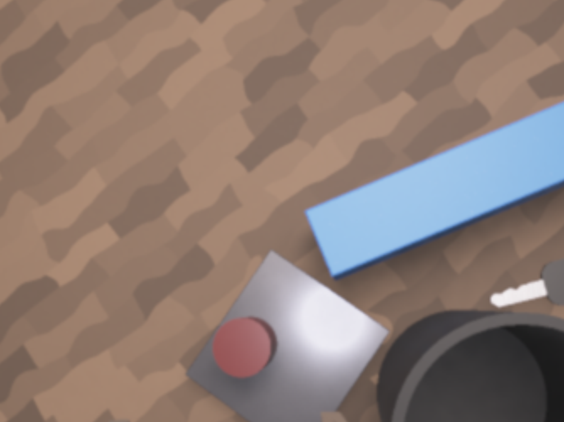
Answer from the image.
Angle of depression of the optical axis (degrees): 80
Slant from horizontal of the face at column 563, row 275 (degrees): 0
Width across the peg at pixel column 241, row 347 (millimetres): 31
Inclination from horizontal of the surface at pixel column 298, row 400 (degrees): 0
